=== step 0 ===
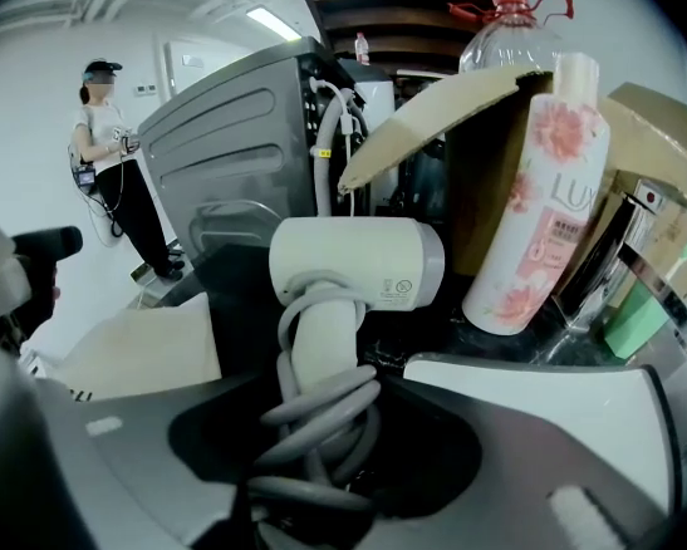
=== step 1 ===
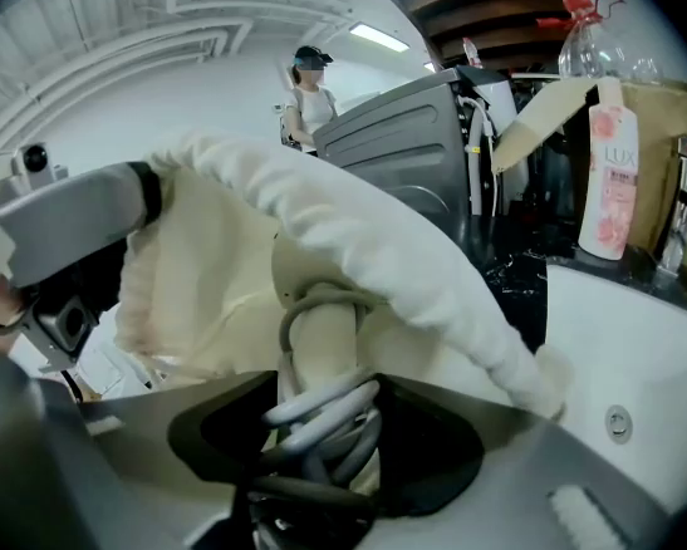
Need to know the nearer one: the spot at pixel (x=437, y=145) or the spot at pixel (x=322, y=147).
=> The spot at pixel (x=437, y=145)
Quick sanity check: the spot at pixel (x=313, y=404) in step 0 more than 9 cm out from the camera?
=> No
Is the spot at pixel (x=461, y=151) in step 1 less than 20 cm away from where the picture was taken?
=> No
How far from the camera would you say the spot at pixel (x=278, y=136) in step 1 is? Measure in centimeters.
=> 159.3 cm
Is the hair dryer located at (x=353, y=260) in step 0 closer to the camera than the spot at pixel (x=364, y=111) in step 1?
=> Yes
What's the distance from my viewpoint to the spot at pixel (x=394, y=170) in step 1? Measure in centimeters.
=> 49.1 cm
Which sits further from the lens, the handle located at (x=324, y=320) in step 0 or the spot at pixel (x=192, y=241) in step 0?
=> The spot at pixel (x=192, y=241) in step 0
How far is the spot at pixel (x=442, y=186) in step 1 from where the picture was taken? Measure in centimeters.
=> 43.0 cm
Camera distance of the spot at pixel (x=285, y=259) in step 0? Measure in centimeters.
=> 11.0 cm
